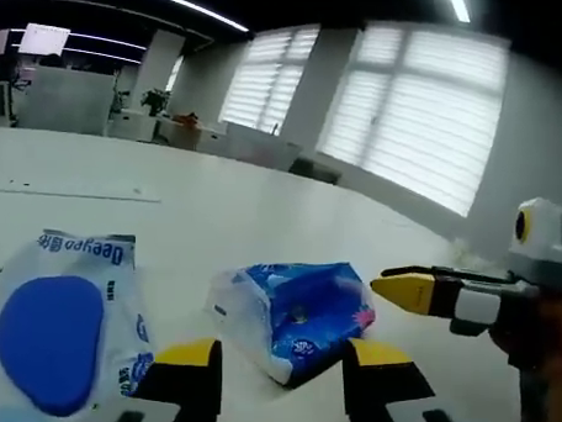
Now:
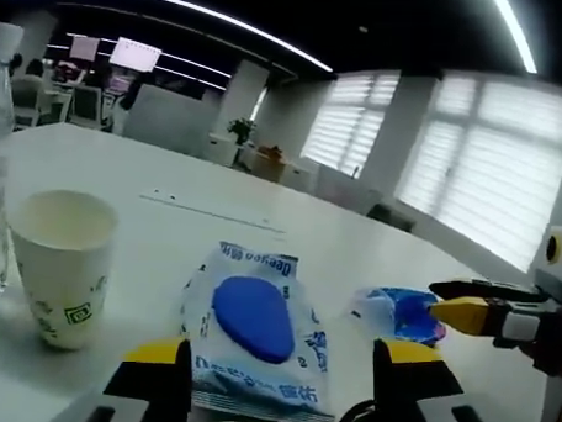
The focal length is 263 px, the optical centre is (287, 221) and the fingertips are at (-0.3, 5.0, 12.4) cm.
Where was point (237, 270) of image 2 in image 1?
[46, 269]
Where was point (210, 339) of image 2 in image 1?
out of view
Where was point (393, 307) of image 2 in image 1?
[265, 297]
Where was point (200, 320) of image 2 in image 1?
out of view
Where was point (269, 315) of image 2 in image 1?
[71, 333]
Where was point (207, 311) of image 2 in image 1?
out of view
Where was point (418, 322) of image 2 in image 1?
[331, 310]
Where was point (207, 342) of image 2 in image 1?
out of view
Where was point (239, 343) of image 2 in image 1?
[17, 384]
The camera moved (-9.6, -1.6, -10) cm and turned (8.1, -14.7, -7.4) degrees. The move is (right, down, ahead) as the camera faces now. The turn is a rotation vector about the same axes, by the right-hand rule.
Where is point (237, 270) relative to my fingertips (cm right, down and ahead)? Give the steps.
Same point in image 1: (46, 269)
Lens distortion: too large to triangulate
Depth ≈ 27.7 cm
Right of the camera ≈ -5.4 cm
Down from the camera ≈ 5.3 cm
Offset = (right, down, depth) − fingertips = (-5.4, 5.3, 27.7) − (-0.3, 5.0, 12.4) = (-5.1, 0.3, 15.3) cm
Would closing now pinch that exact spot? no
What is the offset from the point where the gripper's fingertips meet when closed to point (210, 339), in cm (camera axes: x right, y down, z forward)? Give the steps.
Same point in image 1: out of view, so can't triangulate
Depth ≈ 16.4 cm
Right of the camera ≈ -5.4 cm
Down from the camera ≈ 8.2 cm
Offset = (right, down, depth) − fingertips = (-5.4, 8.2, 16.4) − (-0.3, 5.0, 12.4) = (-5.1, 3.2, 4.0) cm
Would closing now pinch that exact spot? no
